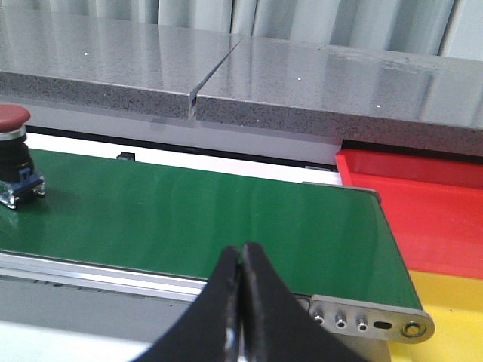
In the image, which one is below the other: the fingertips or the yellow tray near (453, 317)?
The yellow tray near (453, 317)
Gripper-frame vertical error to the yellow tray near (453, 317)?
15.9 cm down
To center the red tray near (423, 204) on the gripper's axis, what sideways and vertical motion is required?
24.1 cm right / 13.9 cm down
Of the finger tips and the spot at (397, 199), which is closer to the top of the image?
The spot at (397, 199)
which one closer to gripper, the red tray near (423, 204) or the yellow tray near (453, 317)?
The yellow tray
